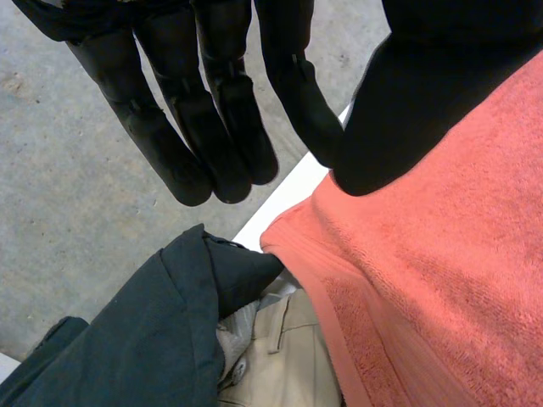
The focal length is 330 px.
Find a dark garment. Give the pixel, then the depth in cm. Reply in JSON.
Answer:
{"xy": [145, 340], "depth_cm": 25.0}

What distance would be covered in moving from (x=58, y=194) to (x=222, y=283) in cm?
36.5

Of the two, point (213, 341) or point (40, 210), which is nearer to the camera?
point (213, 341)

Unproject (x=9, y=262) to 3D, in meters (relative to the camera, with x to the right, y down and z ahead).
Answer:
(-0.403, 0.086, 0.507)

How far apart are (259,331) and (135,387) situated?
11.1 centimetres

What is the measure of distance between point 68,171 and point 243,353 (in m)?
0.42

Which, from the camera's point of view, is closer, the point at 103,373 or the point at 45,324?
the point at 103,373

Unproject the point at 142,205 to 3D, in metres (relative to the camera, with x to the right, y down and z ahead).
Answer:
(-0.220, -0.001, 0.562)

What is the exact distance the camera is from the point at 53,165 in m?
0.51

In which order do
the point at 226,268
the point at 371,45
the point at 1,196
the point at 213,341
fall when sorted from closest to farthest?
the point at 213,341, the point at 226,268, the point at 1,196, the point at 371,45

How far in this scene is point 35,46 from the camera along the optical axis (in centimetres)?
47.4

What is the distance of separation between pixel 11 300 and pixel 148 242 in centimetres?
22.0

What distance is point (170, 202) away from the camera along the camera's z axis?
1.896 feet

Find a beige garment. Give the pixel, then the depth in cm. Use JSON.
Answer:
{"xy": [284, 365], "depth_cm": 24.5}

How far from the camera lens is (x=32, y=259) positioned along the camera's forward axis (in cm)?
51.7

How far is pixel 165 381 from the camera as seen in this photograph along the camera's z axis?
0.22 meters

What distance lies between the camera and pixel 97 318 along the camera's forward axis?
31.1cm

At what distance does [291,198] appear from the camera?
565mm

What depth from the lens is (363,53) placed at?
682 millimetres
